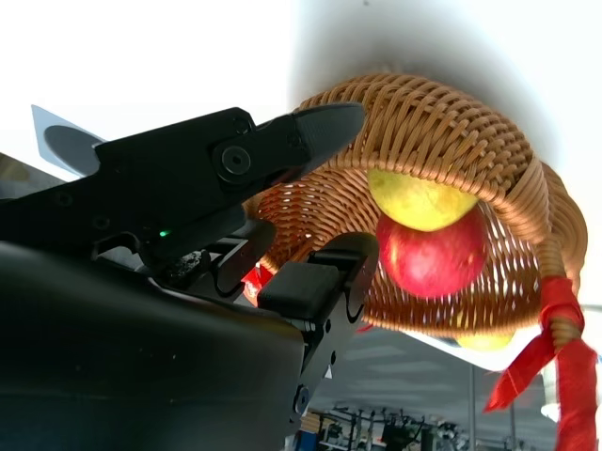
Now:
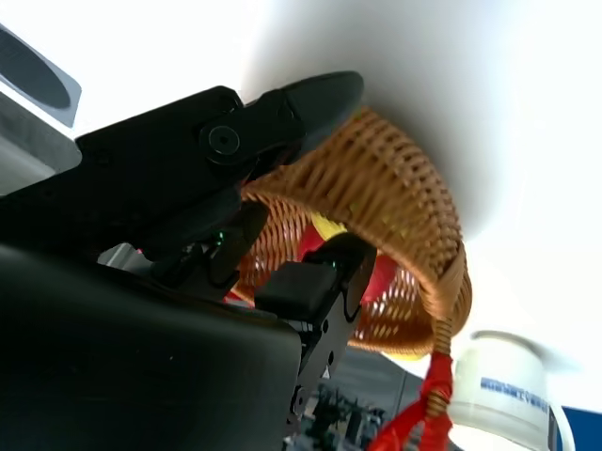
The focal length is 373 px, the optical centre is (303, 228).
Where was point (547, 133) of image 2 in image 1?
[587, 106]
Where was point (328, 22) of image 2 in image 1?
[372, 59]
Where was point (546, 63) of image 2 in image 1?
[575, 48]
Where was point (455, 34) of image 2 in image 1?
[487, 43]
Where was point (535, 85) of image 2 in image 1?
[568, 68]
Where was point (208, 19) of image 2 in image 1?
[263, 80]
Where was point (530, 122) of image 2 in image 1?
[568, 100]
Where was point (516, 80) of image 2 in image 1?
[549, 68]
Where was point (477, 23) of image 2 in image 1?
[506, 30]
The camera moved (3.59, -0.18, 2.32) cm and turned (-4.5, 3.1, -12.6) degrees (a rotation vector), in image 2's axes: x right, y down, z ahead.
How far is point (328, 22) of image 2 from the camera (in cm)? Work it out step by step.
Match in image 1: (372, 59)
Lens distortion: small
Corrected for the turn = (372, 59) rotated by (4.5, -3.1, 12.6) degrees = (393, 42)
Disparity in x = 393 − 328 = 65 px
Pixels from centre = 393 − 303 = 90 px
Depth = (focal length × move right − pixels from centre × move ahead) ÷ disparity = (373 × 3.59 − 90 × 2.32) ÷ 65 = (1339.07 − 208.8) ÷ 65 = 1130.27 ÷ 65 = 17.4 cm
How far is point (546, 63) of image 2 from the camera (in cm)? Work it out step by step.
Match in image 1: (575, 48)
Lens distortion: small
Corrected for the turn = (575, 48) rotated by (4.5, -3.1, 12.6) degrees = (589, 81)
Disparity in x = 589 − 546 = 43 px
Pixels from centre = 589 − 303 = 286 px
Depth = (focal length × move right − pixels from centre × move ahead) ÷ disparity = (373 × 3.59 − 286 × 2.32) ÷ 43 = (1339.07 − 663.52) ÷ 43 = 675.55 ÷ 43 = 15.7 cm
